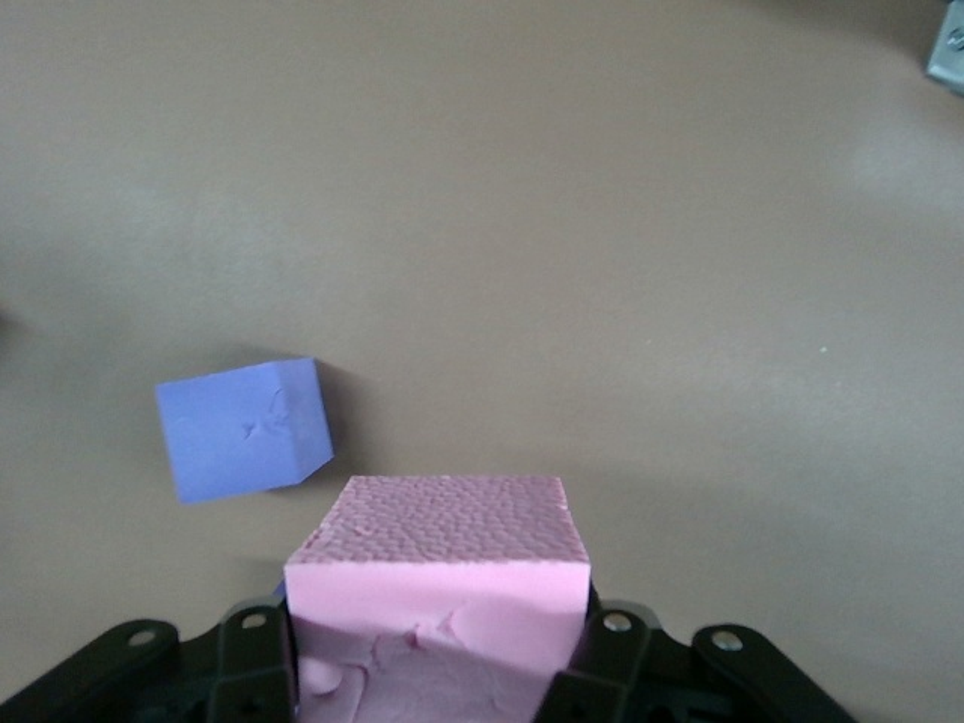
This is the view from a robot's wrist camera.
Prompt: need width of the purple block at pixel [246, 430]
Report lengths in inches. Format: JSON
Response: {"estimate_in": 3.2}

Prompt: I want to know how far the purple block at pixel [246, 430] is from the camera. Report lengths in inches. Format: JSON
Response: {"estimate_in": 10.9}

Prompt: In the actual world, the pink block at pixel [436, 559] is how far from the purple block at pixel [246, 430]? Report lengths in inches. Format: JSON
Response: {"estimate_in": 7.7}

